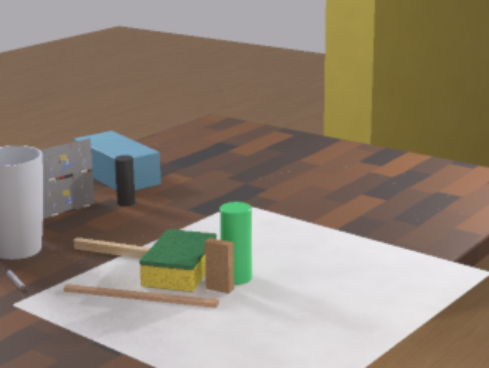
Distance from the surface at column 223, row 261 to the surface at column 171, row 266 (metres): 0.060m
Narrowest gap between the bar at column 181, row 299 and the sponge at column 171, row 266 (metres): 0.020m
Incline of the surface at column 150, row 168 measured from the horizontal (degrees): 90 deg
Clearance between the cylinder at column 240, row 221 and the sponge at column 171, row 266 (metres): 0.019m
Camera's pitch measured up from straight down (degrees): 70 deg
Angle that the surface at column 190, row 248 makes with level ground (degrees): 0 deg
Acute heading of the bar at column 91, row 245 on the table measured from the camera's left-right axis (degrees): 20 deg
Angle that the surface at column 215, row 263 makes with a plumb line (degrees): 0 deg
